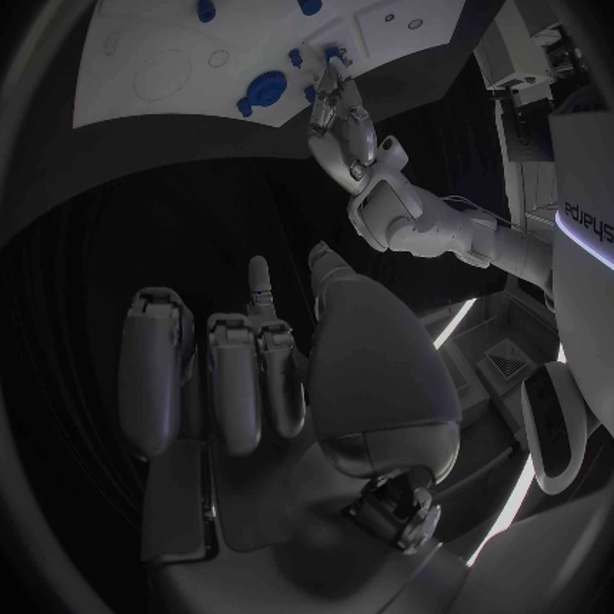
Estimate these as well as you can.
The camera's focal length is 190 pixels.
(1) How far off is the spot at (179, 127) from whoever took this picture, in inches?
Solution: roughly 7.7 inches
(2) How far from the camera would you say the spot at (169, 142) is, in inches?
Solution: roughly 8.3 inches
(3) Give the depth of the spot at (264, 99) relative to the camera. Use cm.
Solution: roughly 21.1 centimeters
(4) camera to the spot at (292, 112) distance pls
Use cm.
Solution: roughly 31.6 centimeters
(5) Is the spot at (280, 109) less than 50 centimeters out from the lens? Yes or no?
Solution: yes
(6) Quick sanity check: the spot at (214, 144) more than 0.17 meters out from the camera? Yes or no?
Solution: yes
